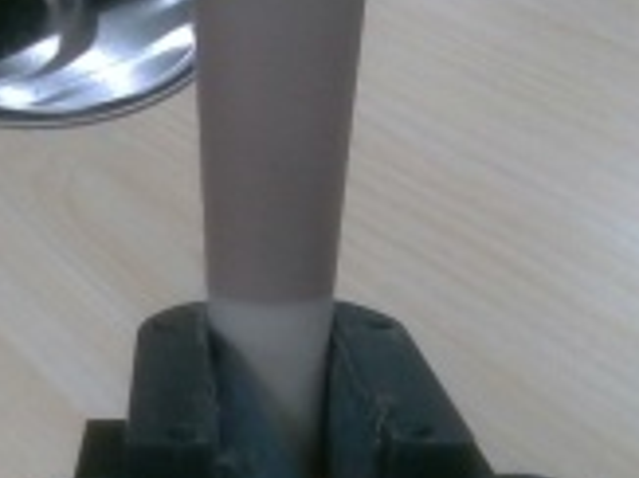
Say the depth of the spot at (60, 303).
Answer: ~0.274 meters
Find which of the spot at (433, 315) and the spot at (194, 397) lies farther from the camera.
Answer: The spot at (433, 315)
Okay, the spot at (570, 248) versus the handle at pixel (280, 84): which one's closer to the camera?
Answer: The handle at pixel (280, 84)
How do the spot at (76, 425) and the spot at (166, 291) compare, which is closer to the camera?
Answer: The spot at (76, 425)
